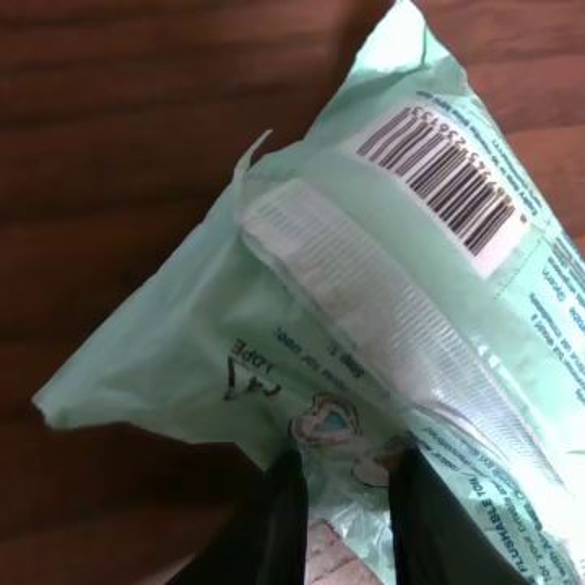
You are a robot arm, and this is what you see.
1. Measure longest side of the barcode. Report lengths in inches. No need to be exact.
~1 inch
